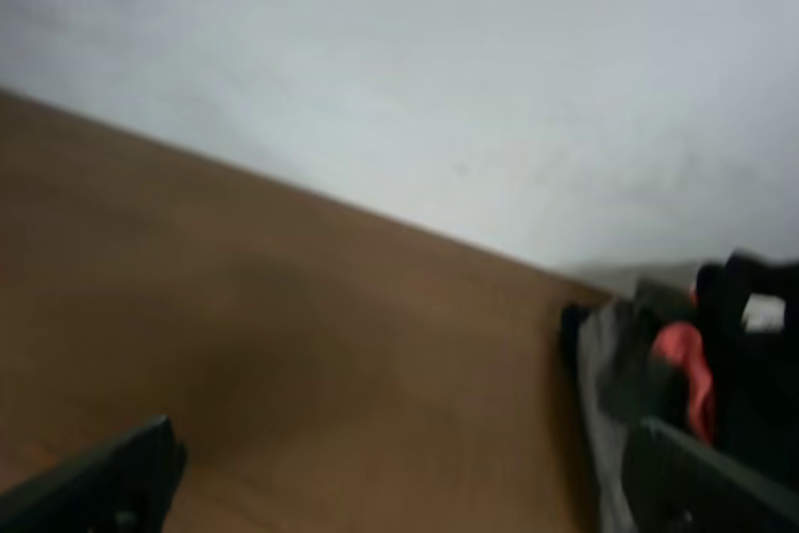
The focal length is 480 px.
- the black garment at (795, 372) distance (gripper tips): 13.7 in
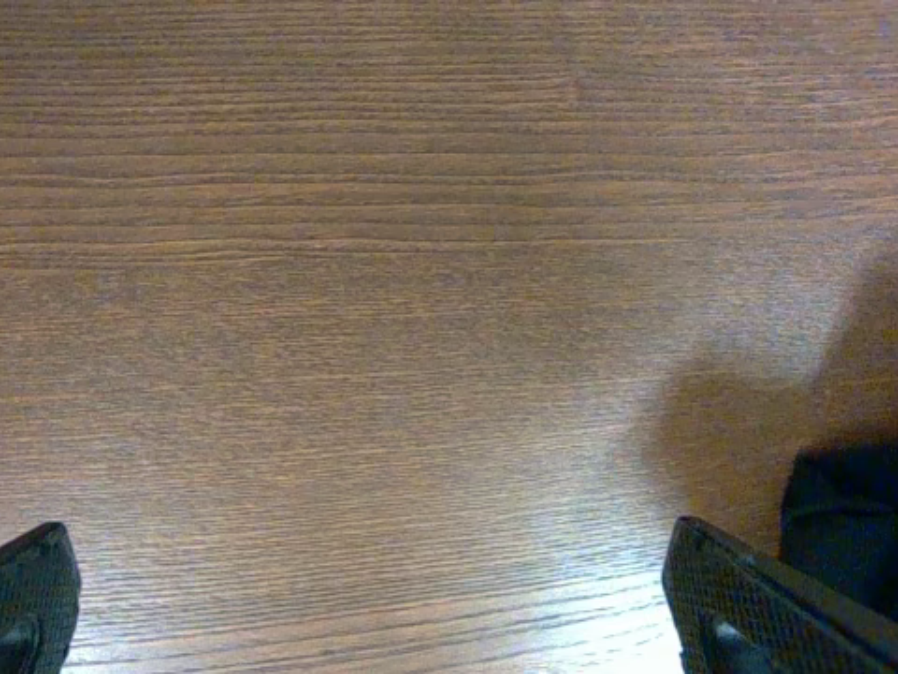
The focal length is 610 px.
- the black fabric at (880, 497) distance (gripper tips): 10.3 in
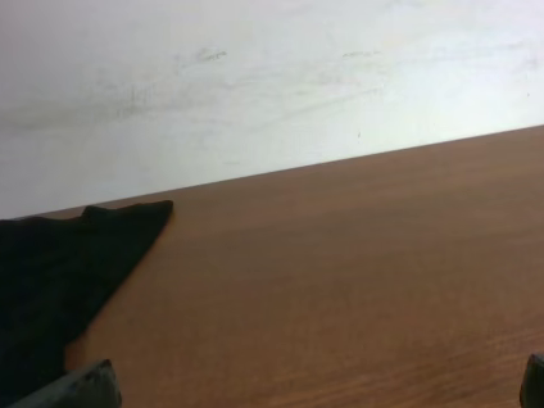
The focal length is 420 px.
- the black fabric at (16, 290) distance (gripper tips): 17.4 in
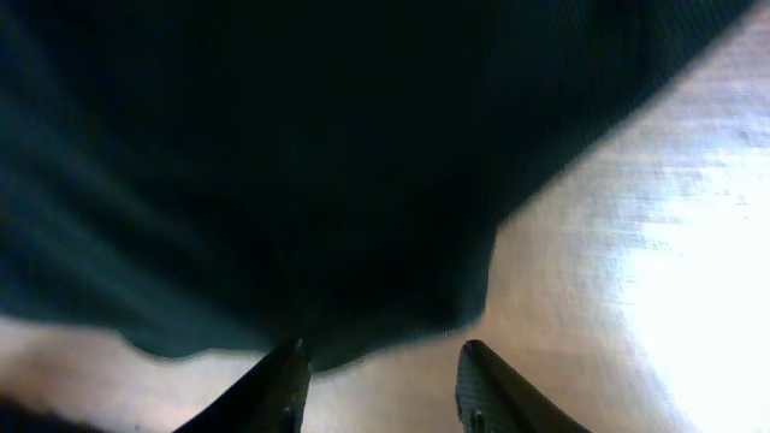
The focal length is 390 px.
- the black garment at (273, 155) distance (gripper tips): 2.5 in
